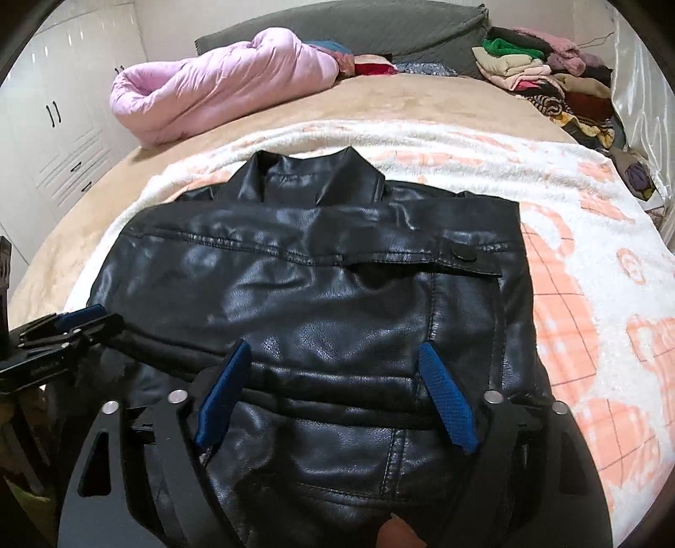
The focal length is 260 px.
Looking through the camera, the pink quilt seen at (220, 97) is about 633 mm away.
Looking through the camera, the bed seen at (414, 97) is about 647 mm away.
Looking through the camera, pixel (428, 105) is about 574 mm away.
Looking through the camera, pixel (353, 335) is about 139 mm away.
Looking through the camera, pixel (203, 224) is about 216 mm away.
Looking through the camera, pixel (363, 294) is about 161 mm away.
